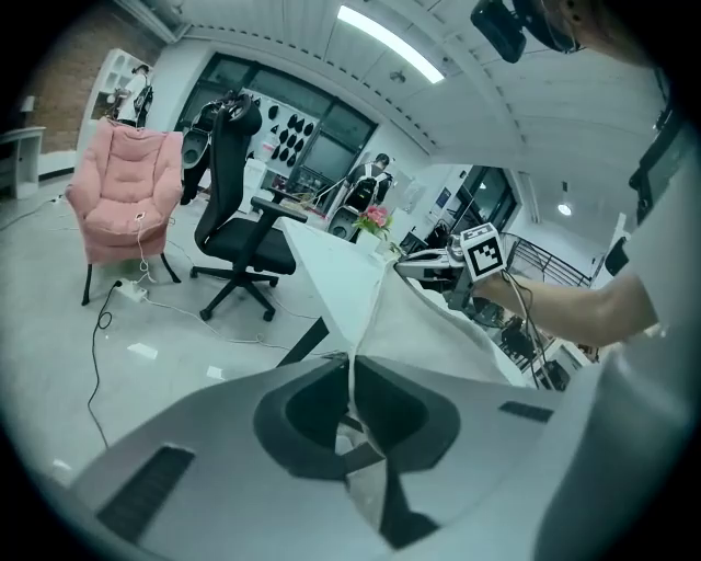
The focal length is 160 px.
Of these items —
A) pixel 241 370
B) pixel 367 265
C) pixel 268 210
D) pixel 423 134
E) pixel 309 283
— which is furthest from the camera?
pixel 423 134

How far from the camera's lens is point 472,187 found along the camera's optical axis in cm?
378.2

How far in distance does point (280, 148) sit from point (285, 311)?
296.8 centimetres

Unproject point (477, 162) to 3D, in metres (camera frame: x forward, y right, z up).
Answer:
(1.942, 2.035, 1.829)

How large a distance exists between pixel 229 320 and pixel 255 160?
2.34m

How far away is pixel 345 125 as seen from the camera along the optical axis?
2.48m

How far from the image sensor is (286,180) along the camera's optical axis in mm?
2737

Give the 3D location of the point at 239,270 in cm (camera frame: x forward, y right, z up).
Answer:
(68.4, -51.0, 3.1)

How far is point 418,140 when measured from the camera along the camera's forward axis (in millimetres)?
2543

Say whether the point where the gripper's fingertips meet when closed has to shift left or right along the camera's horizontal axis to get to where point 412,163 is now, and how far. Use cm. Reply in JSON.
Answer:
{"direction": "right", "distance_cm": 125.0}

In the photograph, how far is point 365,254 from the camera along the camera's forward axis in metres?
0.53

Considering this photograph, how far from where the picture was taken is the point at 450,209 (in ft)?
13.22

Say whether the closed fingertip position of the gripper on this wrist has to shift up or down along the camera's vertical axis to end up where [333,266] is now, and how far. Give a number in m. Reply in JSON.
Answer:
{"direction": "up", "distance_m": 0.071}

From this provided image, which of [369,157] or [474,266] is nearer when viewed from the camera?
[474,266]

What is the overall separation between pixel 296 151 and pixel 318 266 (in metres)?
3.34

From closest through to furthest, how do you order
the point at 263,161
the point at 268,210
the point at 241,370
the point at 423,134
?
1. the point at 268,210
2. the point at 241,370
3. the point at 263,161
4. the point at 423,134

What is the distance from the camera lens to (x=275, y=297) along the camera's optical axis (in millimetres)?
1219

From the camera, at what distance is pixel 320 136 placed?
2488 millimetres

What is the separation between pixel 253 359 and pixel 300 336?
34.8 centimetres

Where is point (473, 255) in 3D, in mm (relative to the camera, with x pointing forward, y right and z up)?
(224, 194, 33)

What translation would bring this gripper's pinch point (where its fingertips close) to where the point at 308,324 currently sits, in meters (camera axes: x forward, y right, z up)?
(1.055, -0.311, -0.299)

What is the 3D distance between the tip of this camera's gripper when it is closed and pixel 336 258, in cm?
25.6

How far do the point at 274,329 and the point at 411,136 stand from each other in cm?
374.9

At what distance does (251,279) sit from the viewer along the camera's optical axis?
1060 millimetres

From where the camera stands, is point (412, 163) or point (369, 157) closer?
point (369, 157)

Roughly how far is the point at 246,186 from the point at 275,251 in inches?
82.34

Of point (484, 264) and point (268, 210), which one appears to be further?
point (268, 210)
